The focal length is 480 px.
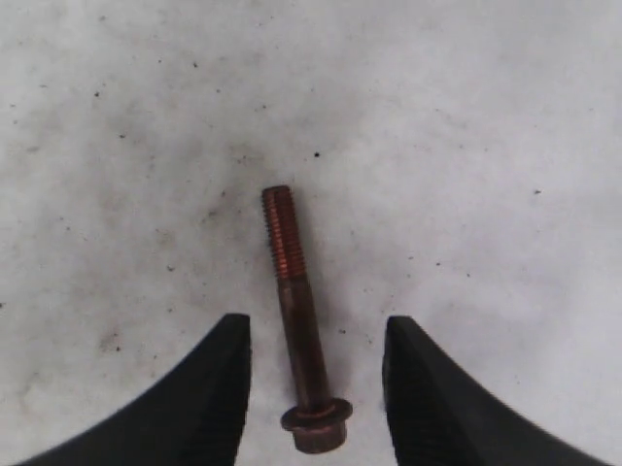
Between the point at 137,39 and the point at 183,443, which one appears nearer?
the point at 183,443

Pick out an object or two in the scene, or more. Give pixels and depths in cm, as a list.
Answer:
- white bench (486, 145): 15.1 cm
- copper-coloured flanged bolt (294, 291): 13.6 cm

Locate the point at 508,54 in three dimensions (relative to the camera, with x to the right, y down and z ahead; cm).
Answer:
(6.2, -4.9, 15.2)

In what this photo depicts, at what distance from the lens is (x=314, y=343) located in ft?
0.448

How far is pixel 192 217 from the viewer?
14.3 centimetres

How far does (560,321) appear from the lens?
0.501ft

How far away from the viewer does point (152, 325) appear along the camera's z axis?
142mm

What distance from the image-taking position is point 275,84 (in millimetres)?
145

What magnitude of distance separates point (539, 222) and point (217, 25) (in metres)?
0.117

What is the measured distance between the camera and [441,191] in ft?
0.491

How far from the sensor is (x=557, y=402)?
6.00 inches

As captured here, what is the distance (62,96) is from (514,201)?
13.9 cm

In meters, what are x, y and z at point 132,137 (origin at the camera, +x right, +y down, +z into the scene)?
(-0.053, -0.022, 0.142)

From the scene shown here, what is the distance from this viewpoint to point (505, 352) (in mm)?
151

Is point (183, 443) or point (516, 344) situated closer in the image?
point (183, 443)

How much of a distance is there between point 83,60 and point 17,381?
0.309ft

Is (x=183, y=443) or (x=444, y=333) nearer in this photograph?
(x=183, y=443)
